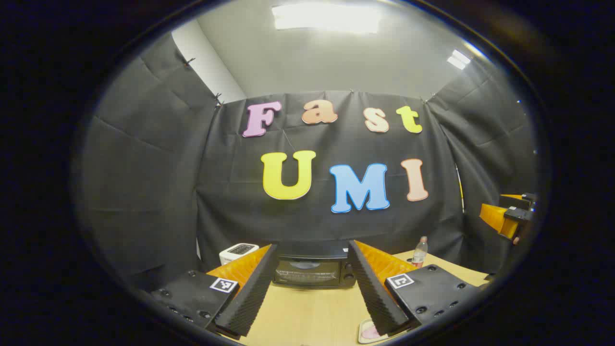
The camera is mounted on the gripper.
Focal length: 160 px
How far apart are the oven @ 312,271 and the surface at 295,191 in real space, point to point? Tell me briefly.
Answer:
It's about 0.520 m.
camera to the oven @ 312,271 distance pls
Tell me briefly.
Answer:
That's 0.486 m.
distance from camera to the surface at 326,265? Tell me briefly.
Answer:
0.484 m.
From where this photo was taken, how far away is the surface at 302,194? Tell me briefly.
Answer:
The camera is 0.883 m from the surface at 302,194.
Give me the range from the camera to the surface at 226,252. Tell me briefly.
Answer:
About 0.560 m from the camera.
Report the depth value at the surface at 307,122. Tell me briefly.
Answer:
Roughly 1.018 m from the viewpoint.
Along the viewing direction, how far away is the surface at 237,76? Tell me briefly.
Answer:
About 2.017 m.
